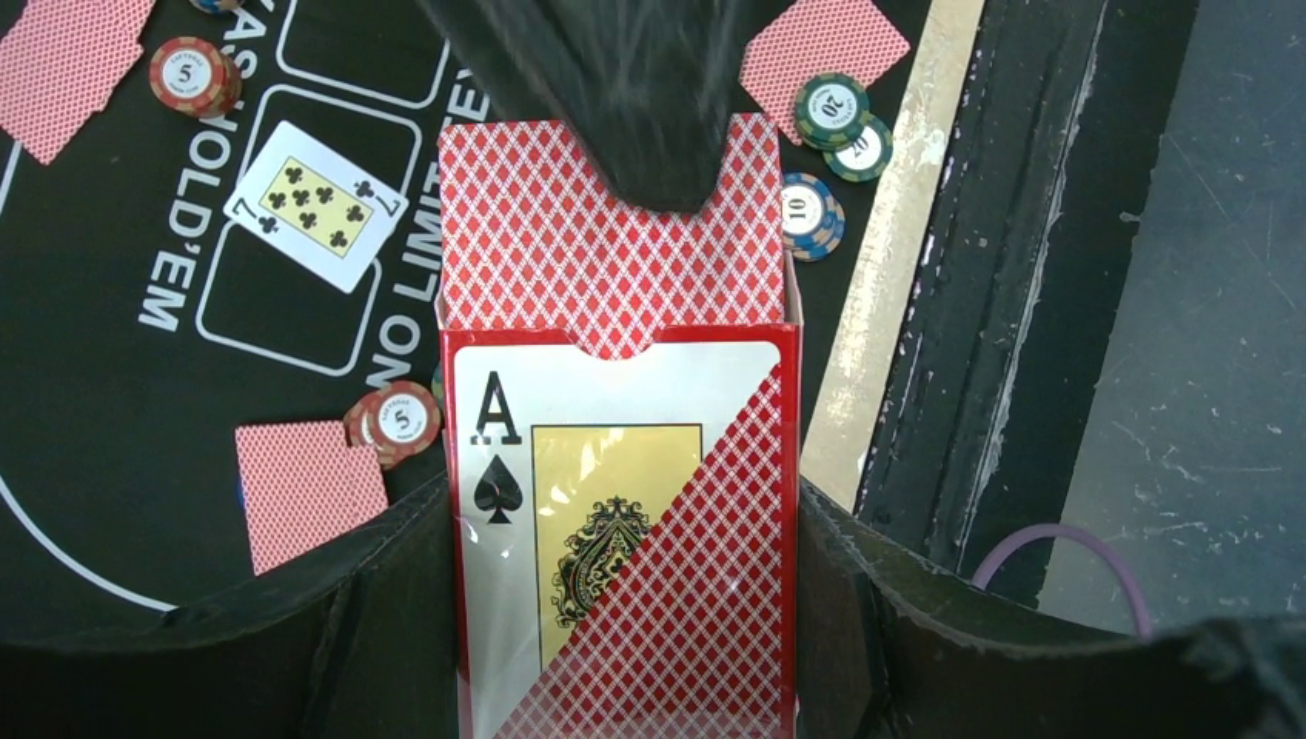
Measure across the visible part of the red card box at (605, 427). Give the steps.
True size: about 6.2 cm
Edge pixels: (449, 428), (799, 426)
Apparent size = sqrt((799 - 449)^2 + (428 - 426)^2) = 350 px
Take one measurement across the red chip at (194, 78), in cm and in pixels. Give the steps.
True size: about 4.0 cm
Edge pixels: (179, 109), (212, 43)
Apparent size = sqrt((212 - 179)^2 + (109 - 43)^2) = 74 px
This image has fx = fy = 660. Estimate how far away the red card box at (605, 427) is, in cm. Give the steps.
Distance from the camera = focal length * true size / apparent size = 660 * 6.2 / 350 = 11.7 cm
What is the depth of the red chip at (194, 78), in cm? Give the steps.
Distance from the camera = focal length * true size / apparent size = 660 * 4.0 / 74 = 35.7 cm
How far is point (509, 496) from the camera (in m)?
0.119
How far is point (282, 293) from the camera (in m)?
0.369
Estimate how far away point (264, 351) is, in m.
0.369
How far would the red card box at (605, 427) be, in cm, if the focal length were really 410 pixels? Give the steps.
Distance from the camera = focal length * true size / apparent size = 410 * 6.2 / 350 = 7.3 cm
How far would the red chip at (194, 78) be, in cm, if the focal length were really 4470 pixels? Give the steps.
Distance from the camera = focal length * true size / apparent size = 4470 * 4.0 / 74 = 241.6 cm
